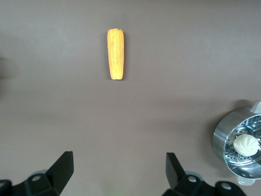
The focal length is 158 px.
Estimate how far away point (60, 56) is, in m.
0.526
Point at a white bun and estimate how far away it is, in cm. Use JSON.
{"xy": [245, 145], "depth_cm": 55.2}
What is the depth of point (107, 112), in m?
0.570
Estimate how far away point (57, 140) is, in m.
0.593
